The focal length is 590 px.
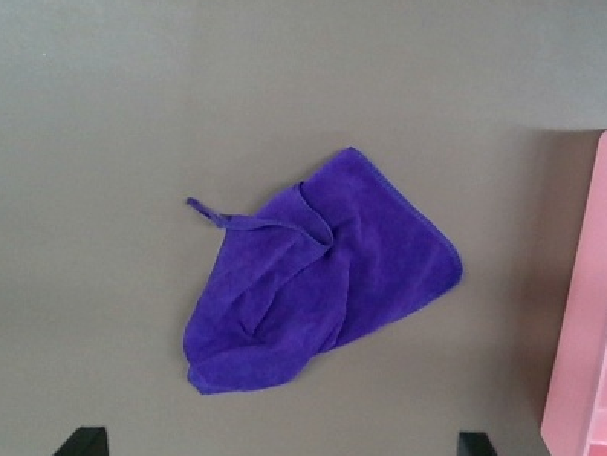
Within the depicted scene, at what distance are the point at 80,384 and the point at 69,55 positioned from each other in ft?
0.988

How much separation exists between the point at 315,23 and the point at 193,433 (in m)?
0.397

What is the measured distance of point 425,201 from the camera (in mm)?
528

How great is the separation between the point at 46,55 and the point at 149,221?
16.4 centimetres

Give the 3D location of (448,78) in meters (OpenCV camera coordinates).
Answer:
(0.126, -0.129, 0.508)

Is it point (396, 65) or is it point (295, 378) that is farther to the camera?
point (295, 378)

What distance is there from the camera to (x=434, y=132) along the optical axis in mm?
516

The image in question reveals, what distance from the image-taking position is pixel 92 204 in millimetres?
534

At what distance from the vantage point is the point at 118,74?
51.3 centimetres

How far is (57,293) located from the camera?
0.551m

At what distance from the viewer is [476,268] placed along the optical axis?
0.539 metres

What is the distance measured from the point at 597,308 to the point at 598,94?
18.8cm

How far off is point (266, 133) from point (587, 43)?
0.948ft

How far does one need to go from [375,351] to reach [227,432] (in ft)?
0.539

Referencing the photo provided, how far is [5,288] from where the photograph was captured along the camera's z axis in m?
0.551

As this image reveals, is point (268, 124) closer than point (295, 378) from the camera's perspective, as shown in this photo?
Yes

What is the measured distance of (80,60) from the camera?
1.678 ft

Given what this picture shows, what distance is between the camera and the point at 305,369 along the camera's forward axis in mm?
561

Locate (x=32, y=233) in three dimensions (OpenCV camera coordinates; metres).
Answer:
(-0.243, 0.005, 0.541)

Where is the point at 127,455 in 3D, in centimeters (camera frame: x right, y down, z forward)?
(-17.0, 22.1, 58.0)
